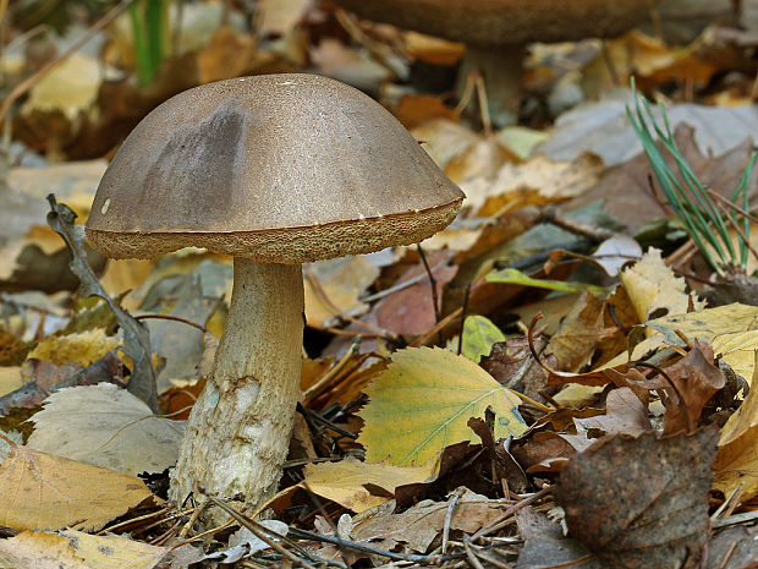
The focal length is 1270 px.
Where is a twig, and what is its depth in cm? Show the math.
Location: (372, 548)
Edge pixels: (290, 532), (463, 556)
Size in the image = sqrt((463 - 290)^2 + (556 - 532)^2) = 175 px
Real size ≈ 4.2 cm
Depth = focal length * real size / size in the image = 1270 * 4.2 / 175 = 30.5 cm
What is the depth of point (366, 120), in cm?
32.7
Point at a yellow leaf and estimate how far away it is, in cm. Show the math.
Location: (430, 406)
Edge pixels: (364, 420), (509, 389)
Size in the image = sqrt((509 - 364)^2 + (420 - 389)^2) = 148 px
Real size ≈ 4.1 cm
Depth = focal length * real size / size in the image = 1270 * 4.1 / 148 = 35.2 cm
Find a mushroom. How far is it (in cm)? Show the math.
Location: (269, 224)
Edge pixels: (214, 518), (295, 74)
Size in the image = sqrt((295 - 214)^2 + (518 - 74)^2) = 451 px
Real size ≈ 11.4 cm
Depth = focal length * real size / size in the image = 1270 * 11.4 / 451 = 32.1 cm
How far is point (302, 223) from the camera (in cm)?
30.2
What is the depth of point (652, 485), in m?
0.287
